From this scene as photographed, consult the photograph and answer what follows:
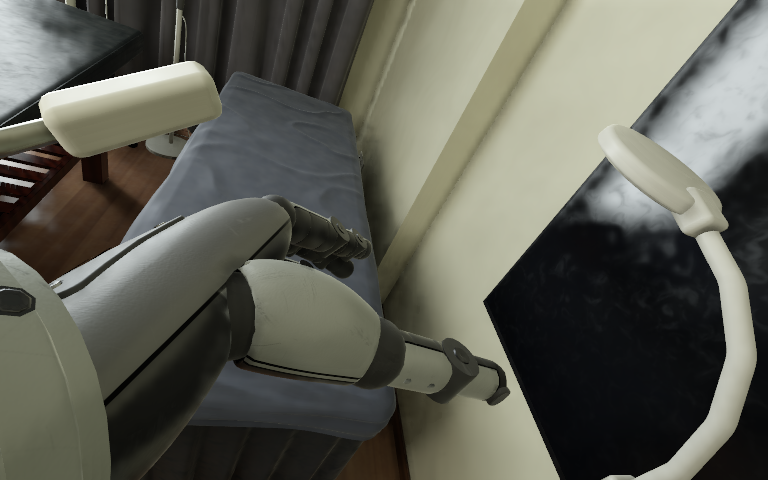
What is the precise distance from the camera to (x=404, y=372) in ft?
0.31

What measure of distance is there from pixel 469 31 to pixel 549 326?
1173mm

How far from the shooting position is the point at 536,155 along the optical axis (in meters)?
1.09

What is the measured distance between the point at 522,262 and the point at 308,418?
0.65 meters

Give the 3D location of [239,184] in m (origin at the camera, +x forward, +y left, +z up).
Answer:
(1.189, 0.477, 0.183)

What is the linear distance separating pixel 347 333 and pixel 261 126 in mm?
1643

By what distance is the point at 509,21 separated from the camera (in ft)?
3.80

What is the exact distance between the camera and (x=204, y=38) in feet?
7.01

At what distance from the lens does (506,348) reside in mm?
944

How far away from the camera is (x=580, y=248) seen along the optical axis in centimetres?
80.4

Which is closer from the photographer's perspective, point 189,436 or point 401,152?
point 189,436

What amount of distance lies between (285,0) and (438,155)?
1.54m

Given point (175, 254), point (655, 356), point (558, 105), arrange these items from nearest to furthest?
1. point (175, 254)
2. point (655, 356)
3. point (558, 105)

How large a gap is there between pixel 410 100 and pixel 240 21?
3.740 feet

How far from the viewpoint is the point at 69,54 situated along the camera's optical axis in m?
1.33

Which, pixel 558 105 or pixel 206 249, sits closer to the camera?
pixel 206 249

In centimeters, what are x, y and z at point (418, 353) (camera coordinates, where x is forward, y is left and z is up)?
(9.8, -0.9, -3.1)

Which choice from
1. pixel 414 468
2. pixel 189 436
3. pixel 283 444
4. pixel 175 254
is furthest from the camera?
pixel 414 468

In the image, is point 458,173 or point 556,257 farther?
point 458,173

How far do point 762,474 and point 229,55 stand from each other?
2.78 metres

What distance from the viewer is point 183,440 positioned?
2.481ft

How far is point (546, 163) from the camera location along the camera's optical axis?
3.426 ft

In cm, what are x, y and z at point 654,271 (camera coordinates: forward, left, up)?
(64.9, -48.7, -5.7)
